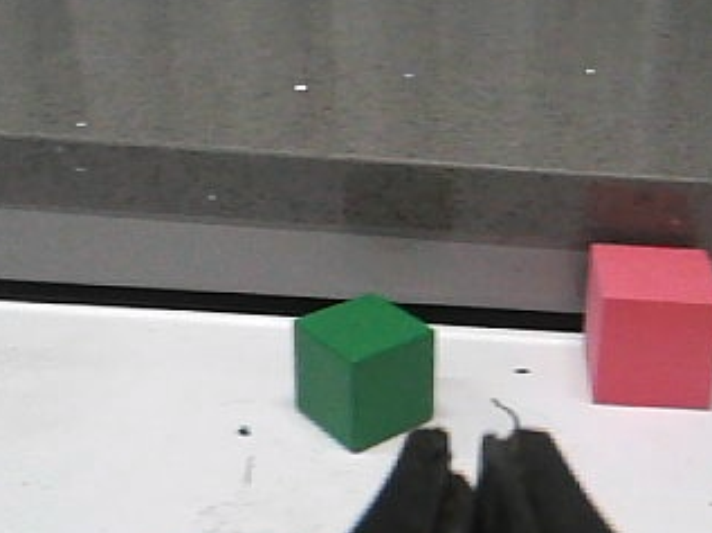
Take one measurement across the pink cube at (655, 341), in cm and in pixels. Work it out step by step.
Physical span ≈ 8.0 cm
Edges: (653, 406), (659, 249)
Apparent span = sqrt((659 - 653)^2 + (406 - 249)^2) = 157 px
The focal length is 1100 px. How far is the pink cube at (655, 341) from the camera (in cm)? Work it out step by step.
Depth = focal length * physical span / apparent span = 1100 * 8.0 / 157 = 56.1 cm
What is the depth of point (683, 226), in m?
0.578
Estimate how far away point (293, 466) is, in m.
0.483
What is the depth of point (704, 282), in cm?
53.7
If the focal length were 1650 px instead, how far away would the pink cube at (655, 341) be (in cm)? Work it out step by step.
Depth = focal length * physical span / apparent span = 1650 * 8.0 / 157 = 84.1 cm
